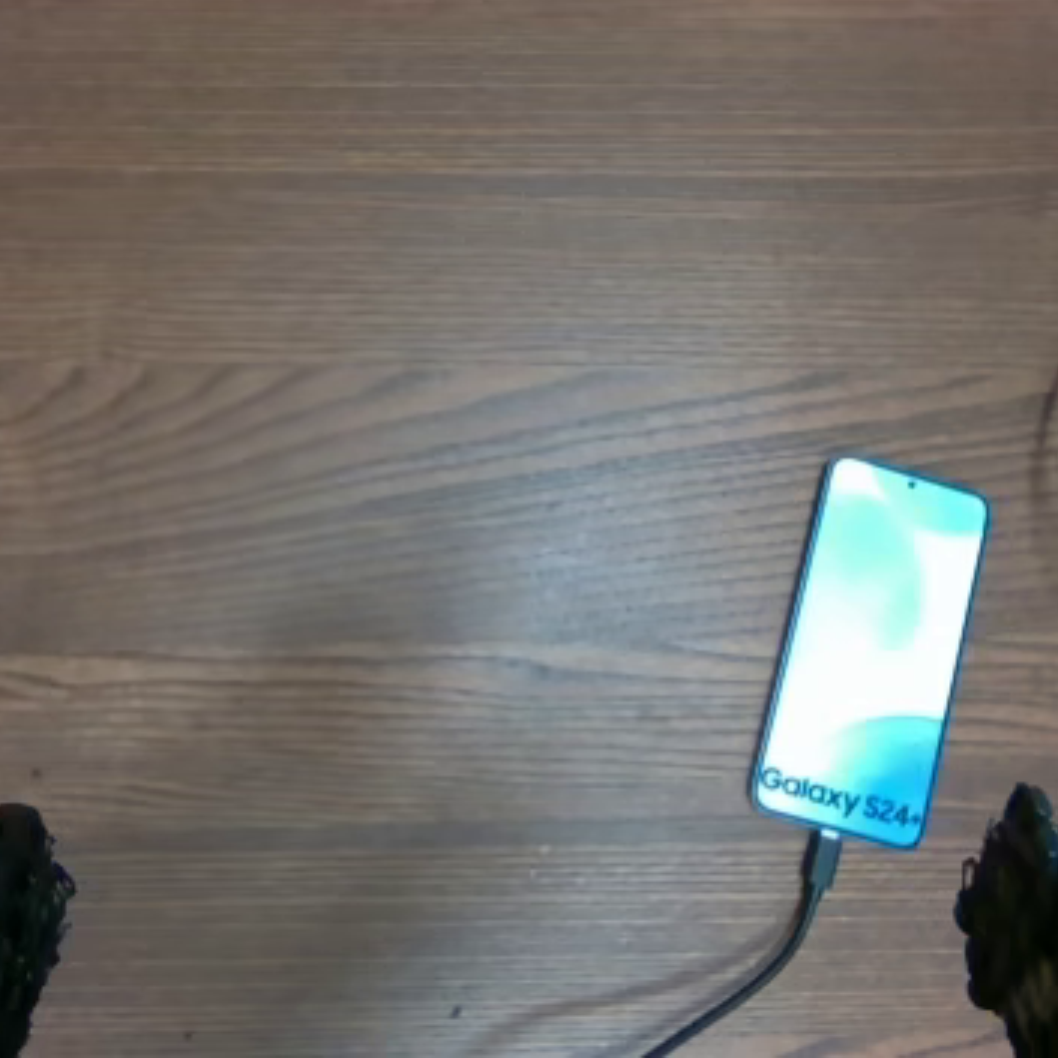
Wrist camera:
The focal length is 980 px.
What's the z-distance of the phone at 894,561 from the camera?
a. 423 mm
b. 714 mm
a.
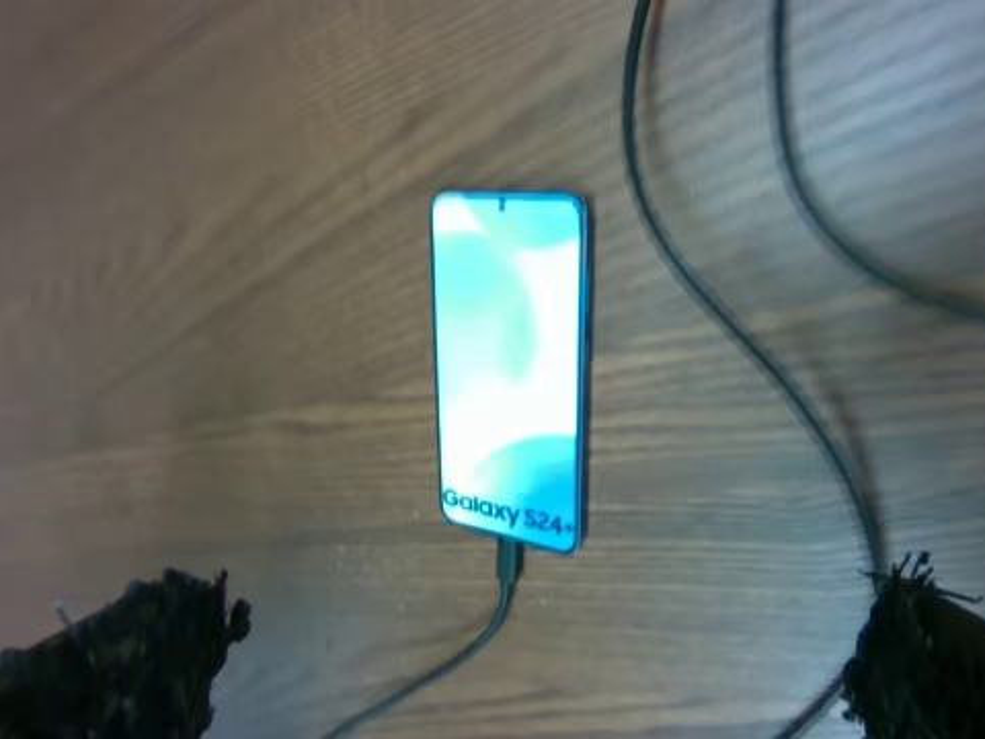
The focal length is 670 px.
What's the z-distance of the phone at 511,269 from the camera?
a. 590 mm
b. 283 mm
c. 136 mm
b.
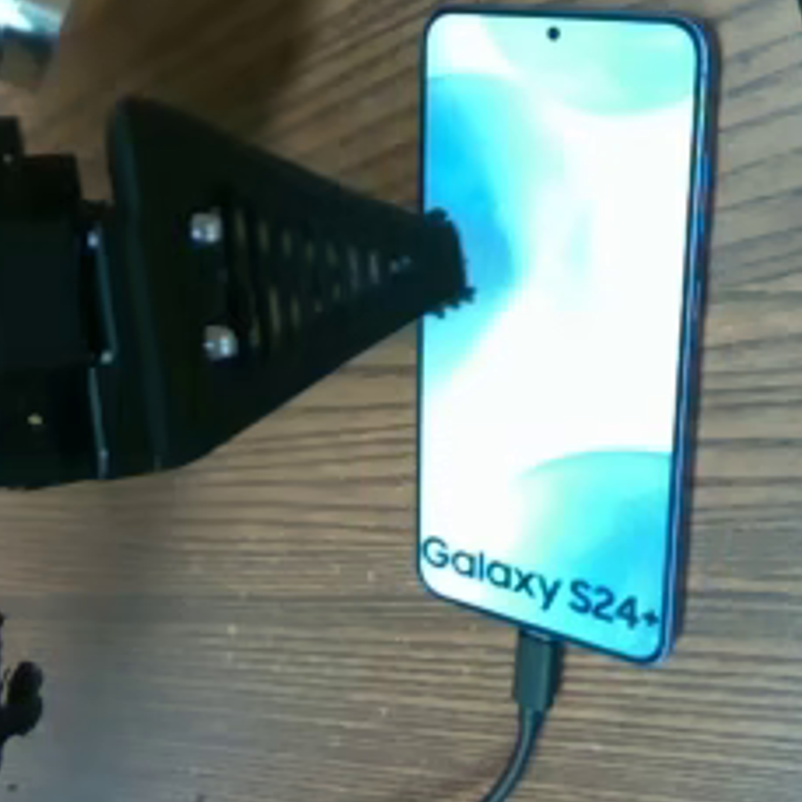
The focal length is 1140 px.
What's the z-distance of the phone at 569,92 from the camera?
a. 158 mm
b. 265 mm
b.
